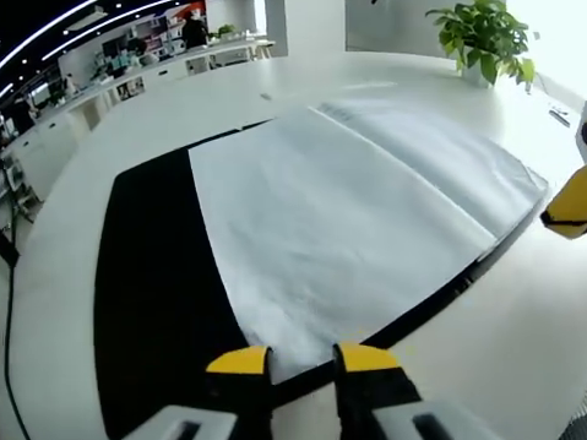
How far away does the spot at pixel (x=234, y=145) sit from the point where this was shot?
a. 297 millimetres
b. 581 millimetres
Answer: a.
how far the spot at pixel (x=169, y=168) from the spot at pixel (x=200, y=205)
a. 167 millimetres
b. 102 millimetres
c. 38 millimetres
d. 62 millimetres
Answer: b.
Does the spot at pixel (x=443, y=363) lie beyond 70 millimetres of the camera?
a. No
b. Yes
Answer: b.
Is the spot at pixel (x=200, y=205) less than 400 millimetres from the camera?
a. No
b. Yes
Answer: b.
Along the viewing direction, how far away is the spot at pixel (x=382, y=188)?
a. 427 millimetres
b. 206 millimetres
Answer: b.
